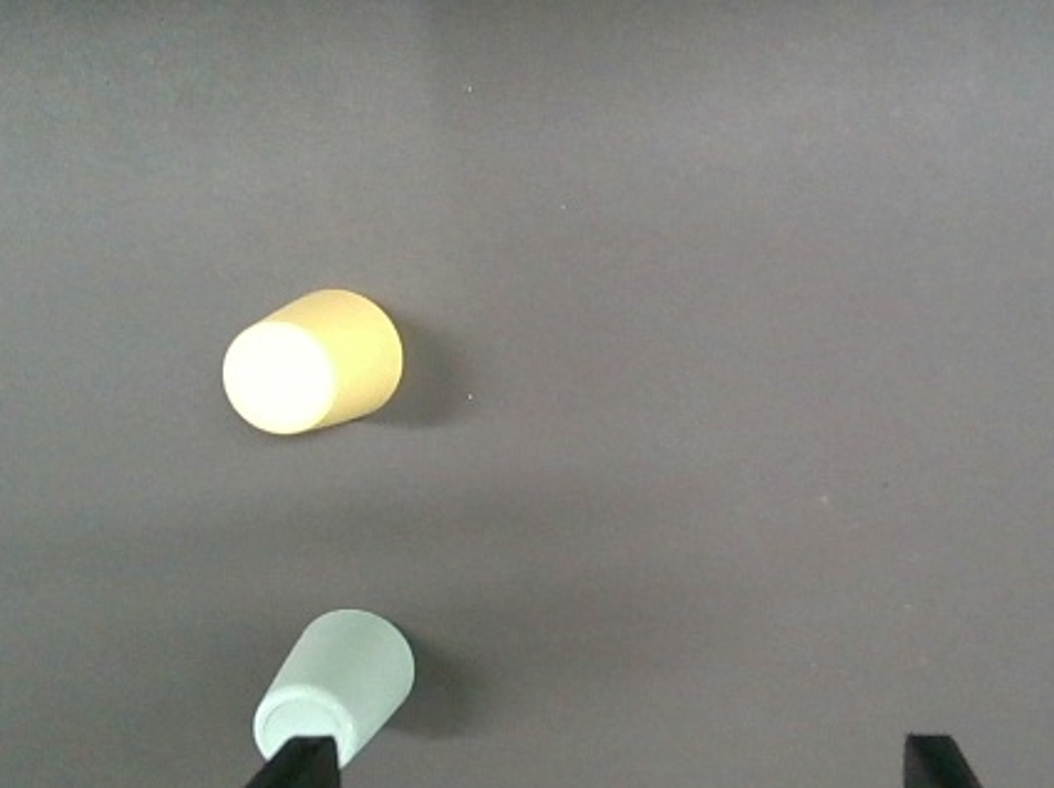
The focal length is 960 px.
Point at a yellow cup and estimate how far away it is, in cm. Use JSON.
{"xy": [321, 365], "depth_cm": 47.3}
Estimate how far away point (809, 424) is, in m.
0.56
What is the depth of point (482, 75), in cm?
52.2
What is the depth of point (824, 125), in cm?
52.6
